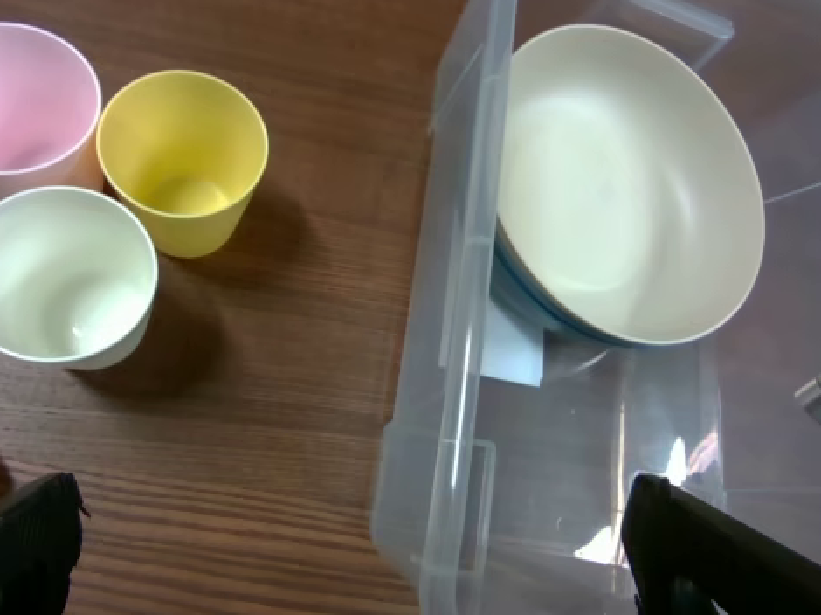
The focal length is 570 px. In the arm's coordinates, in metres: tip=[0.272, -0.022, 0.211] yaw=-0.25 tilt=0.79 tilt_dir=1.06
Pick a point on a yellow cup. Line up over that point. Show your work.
Yellow cup: pixel (182, 126)
Where the gripper would land: (247, 485)
Offset right in the image ≈ -0.048 m
Offset up in the image ≈ 0.181 m
Image right, in the arm's axes = (cos(yaw), sin(yaw)) = (cos(-0.25), sin(-0.25)) = (0.969, -0.247)
Image up, in the arm's axes = (-sin(yaw), cos(yaw)) = (0.247, 0.969)
Move = offset right × image right + offset up × image up = -0.048 × (0.969, -0.247) + 0.181 × (0.247, 0.969) = (-0.002, 0.187) m
New position = tip + move = (0.272, -0.022) + (-0.002, 0.187) = (0.270, 0.165) m
Length of the move = √((-0.002)² + 0.187²) = 0.187 m
Already lined up (within 0.02 m)? 0.187 ≥ 0.02, so no
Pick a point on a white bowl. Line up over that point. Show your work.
White bowl: pixel (631, 228)
Where the gripper would land: (247, 485)
Offset right in the image ≈ 0.243 m
Offset up in the image ≈ 0.165 m
Image right, in the arm's axes = (cos(yaw), sin(yaw)) = (cos(-0.25), sin(-0.25)) = (0.969, -0.247)
Image up, in the arm's axes = (-sin(yaw), cos(yaw)) = (0.247, 0.969)
Move = offset right × image right + offset up × image up = 0.243 × (0.969, -0.247) + 0.165 × (0.247, 0.969) = (0.276, 0.100) m
New position = tip + move = (0.272, -0.022) + (0.276, 0.100) = (0.548, 0.078) m
Length of the move = √(0.276² + 0.100²) = 0.294 m
Already lined up (within 0.02 m)? 0.294 ≥ 0.02, so no
